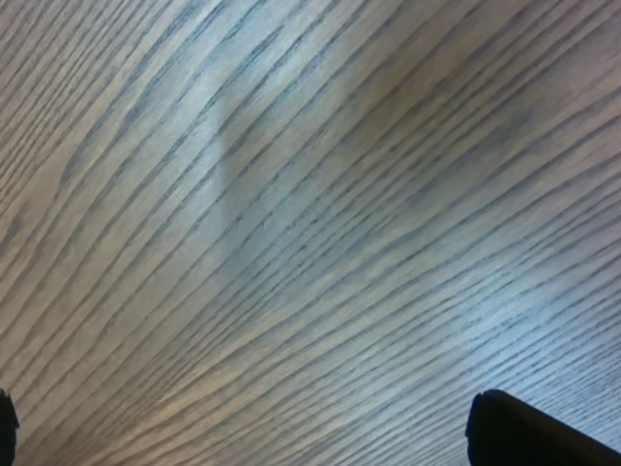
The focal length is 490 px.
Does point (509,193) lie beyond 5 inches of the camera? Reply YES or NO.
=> YES
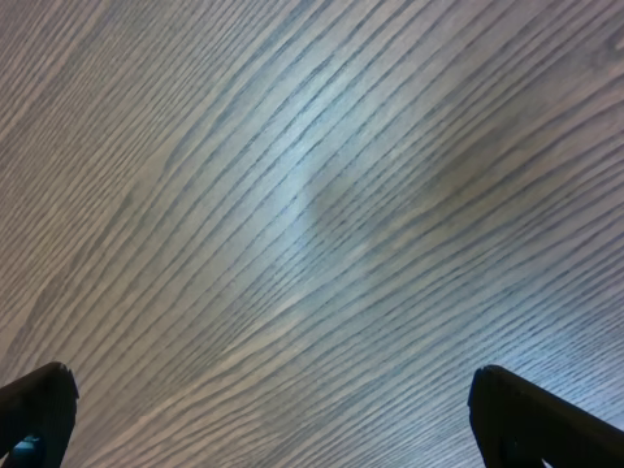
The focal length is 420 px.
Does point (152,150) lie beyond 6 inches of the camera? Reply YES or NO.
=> YES
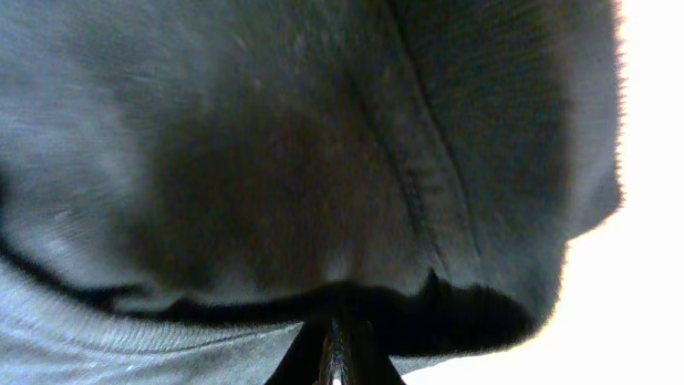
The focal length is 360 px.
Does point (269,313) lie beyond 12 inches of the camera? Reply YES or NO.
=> NO
